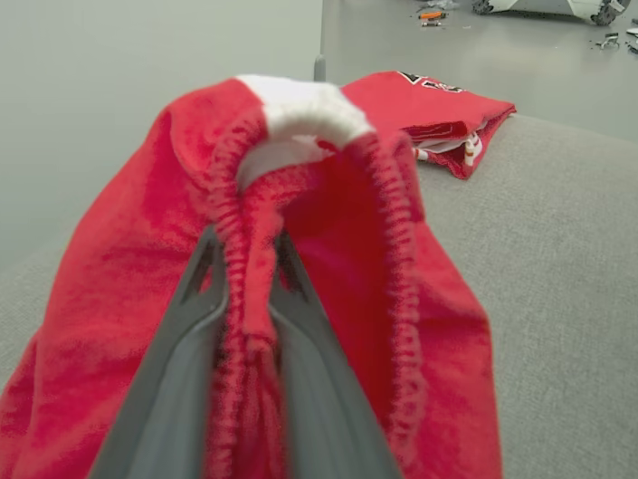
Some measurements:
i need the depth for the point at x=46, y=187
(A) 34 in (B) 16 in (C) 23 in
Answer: C
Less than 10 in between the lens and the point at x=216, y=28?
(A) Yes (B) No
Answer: B
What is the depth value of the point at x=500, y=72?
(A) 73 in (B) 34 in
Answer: A
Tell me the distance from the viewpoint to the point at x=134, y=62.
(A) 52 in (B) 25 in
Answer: B
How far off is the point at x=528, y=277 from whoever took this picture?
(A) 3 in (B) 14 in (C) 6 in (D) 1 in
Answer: B
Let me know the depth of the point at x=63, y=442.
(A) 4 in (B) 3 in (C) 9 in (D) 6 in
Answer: A
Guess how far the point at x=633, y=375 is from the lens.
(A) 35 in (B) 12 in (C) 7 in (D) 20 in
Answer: B
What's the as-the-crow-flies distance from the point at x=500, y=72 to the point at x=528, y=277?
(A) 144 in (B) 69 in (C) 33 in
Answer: B
